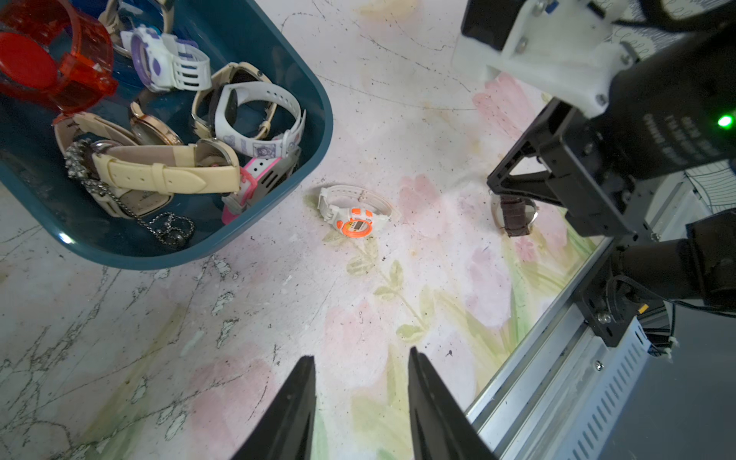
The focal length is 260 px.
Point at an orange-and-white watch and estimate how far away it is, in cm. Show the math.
Location: (356, 221)
Opposite edges: (319, 198), (385, 224)
Size in pixels = sqrt((385 - 319)^2 + (224 - 198)^2) = 71 px
Physical size ≈ 5.9 cm
Distance = focal length * physical size / size in pixels = 260 * 5.9 / 71 = 21.6 cm
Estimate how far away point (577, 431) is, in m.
0.260
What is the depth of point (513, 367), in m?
0.259
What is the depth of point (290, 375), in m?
0.083
